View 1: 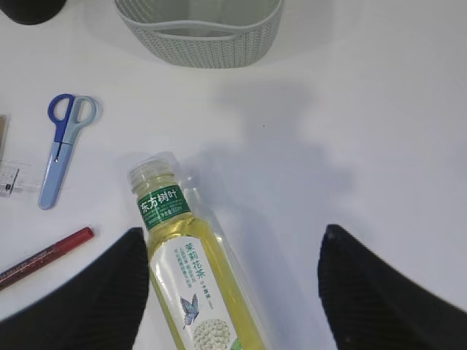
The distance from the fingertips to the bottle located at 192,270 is 7 in.
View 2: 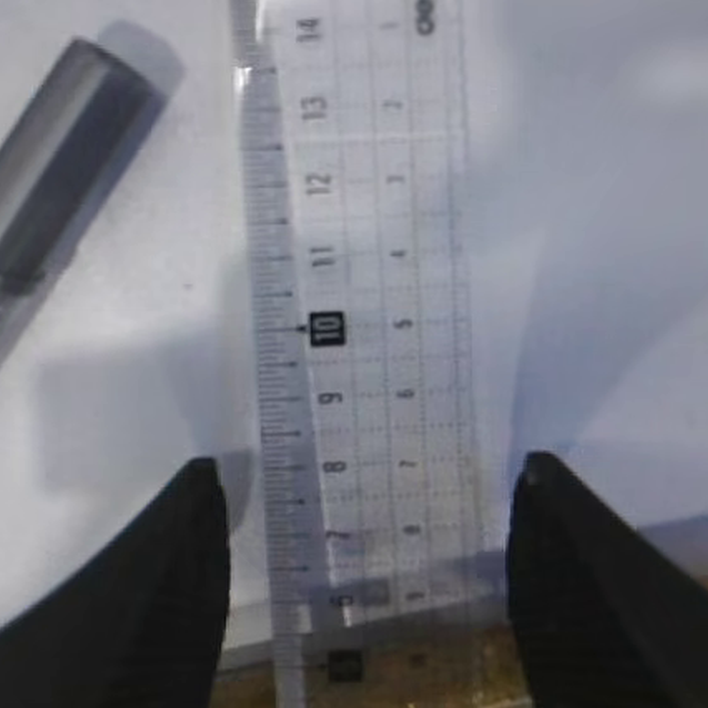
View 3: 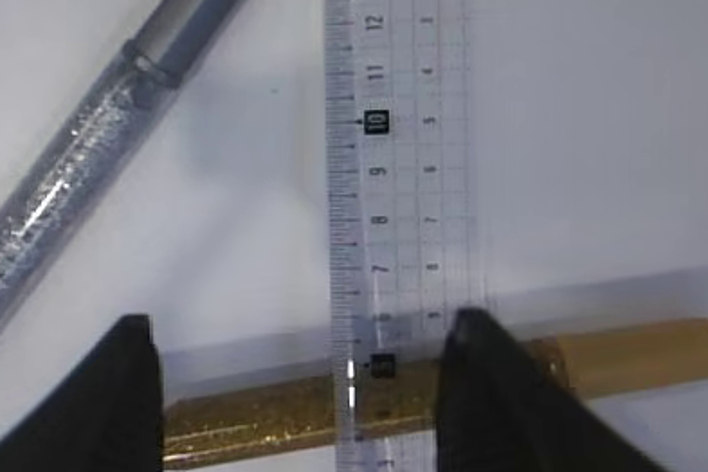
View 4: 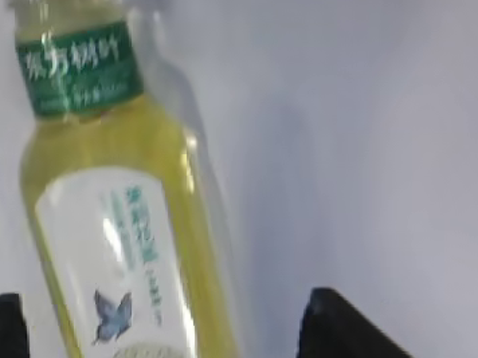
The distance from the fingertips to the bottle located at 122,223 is 4 in.
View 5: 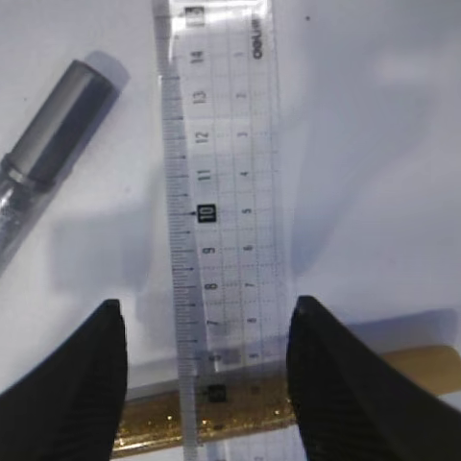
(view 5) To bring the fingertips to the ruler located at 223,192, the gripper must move 0 in right, 1 in up and 1 in forward.
